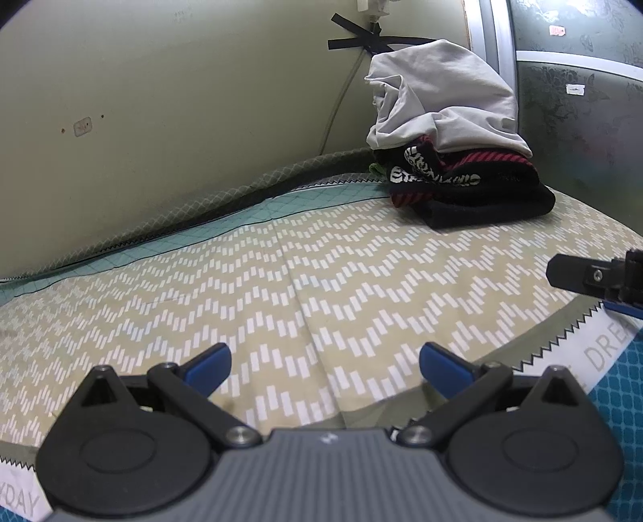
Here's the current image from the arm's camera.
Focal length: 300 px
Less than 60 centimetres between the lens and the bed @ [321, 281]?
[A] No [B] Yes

B

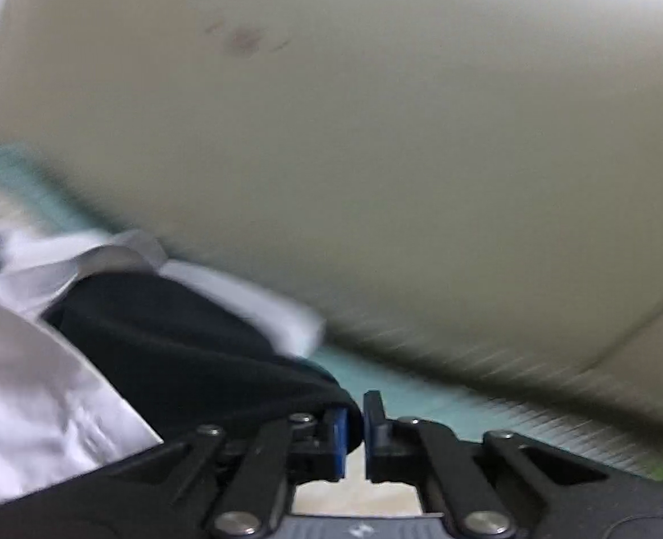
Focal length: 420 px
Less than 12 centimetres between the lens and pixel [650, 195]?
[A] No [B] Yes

A

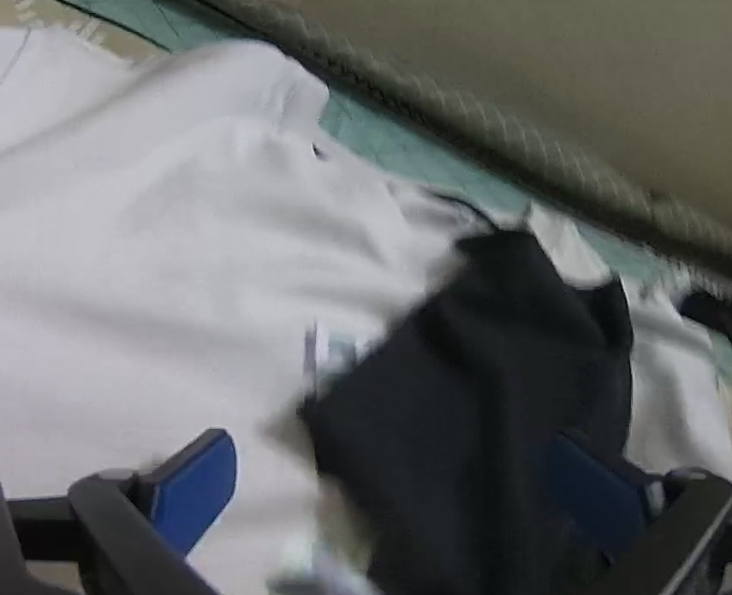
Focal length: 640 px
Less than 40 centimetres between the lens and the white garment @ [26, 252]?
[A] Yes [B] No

A

